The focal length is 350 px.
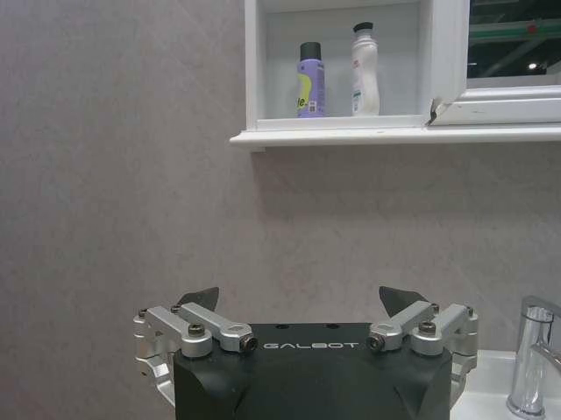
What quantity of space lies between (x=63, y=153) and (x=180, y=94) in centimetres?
28.4

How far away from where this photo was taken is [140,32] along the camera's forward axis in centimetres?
66.3

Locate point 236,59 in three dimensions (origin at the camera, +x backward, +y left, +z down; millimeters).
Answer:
(-640, 86, -289)

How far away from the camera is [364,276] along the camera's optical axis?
0.641m

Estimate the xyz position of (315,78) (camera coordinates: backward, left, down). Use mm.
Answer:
(-539, -51, -214)

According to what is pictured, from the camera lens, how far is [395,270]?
24.87 inches

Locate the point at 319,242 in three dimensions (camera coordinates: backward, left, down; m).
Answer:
(-0.648, -0.069, 0.053)

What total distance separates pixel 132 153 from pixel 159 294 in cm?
29.2

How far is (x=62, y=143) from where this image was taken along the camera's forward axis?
712 mm

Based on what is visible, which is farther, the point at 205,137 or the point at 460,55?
the point at 205,137

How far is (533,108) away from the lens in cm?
47.1

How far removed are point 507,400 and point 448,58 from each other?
1.827 feet

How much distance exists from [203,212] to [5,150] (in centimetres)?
46.4

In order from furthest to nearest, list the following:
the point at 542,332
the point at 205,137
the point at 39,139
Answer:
1. the point at 39,139
2. the point at 205,137
3. the point at 542,332

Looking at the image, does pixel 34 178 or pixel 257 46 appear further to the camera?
pixel 34 178

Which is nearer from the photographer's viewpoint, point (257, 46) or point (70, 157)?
point (257, 46)

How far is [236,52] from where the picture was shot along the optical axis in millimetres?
639

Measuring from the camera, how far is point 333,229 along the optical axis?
0.641m

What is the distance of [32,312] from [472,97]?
3.132 feet

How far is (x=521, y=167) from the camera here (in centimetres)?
58.3

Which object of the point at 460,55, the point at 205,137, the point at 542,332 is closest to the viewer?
the point at 460,55

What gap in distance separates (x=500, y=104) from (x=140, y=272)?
0.697 meters

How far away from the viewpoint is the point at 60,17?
0.686 m
